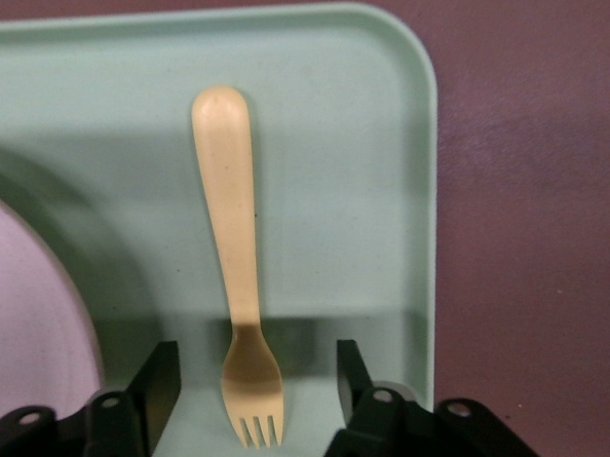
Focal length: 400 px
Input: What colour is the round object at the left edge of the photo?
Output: It is pale pink.
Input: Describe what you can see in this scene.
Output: A pale-yellow fork lies on a light-green tray with its tines pointing towards the bottom of the photo. A pale round object is partly in view at the left, and the tray sits on a dark reddish surface. Two black gripper fingers show at the bottom edge.
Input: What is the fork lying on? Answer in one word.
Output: Tray
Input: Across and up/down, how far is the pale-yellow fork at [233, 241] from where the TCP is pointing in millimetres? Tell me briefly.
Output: That's 9mm to the left and 49mm up.
